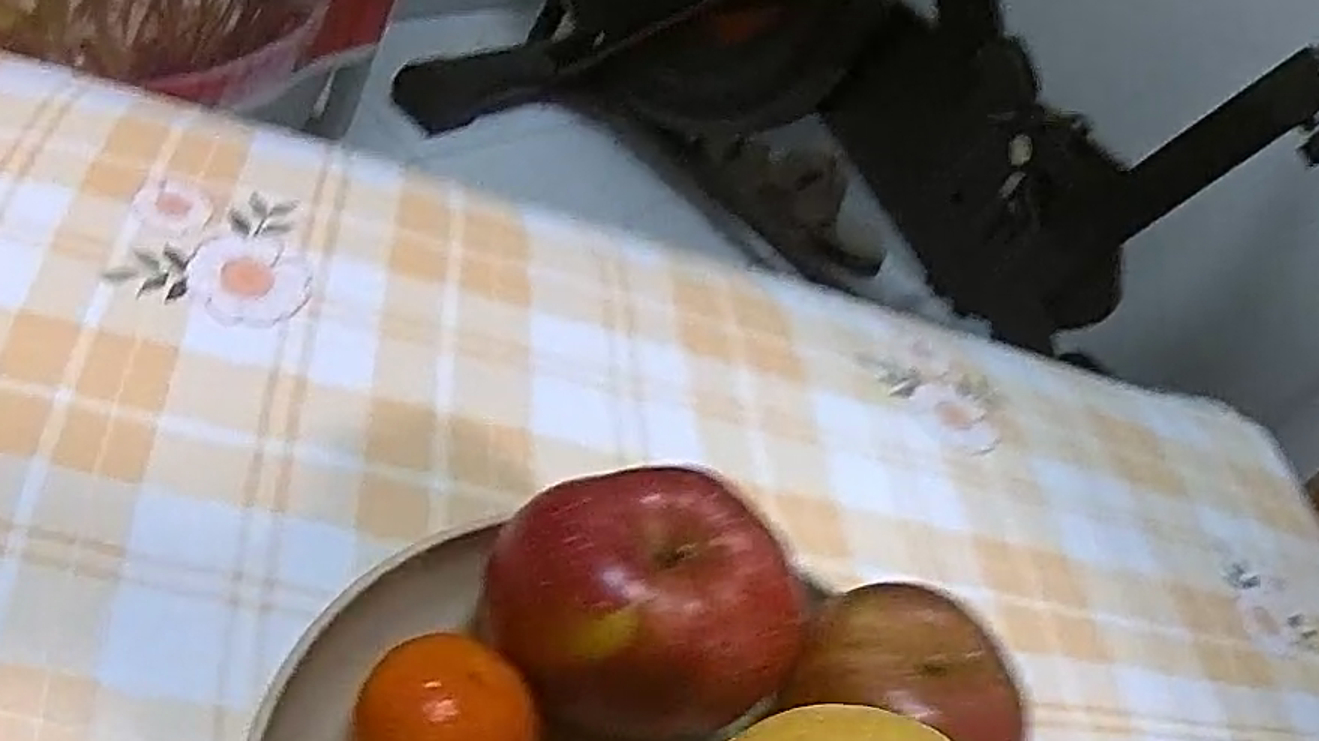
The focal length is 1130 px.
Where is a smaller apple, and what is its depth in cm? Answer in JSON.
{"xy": [920, 671], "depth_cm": 24.9}
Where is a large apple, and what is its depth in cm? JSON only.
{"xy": [642, 603], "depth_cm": 22.3}
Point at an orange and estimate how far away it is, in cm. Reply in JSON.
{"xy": [443, 716], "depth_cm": 20.5}
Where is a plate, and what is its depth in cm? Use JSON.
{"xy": [305, 686], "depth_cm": 20.5}
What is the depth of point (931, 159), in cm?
118.8
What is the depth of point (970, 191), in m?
1.164
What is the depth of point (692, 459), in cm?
34.8
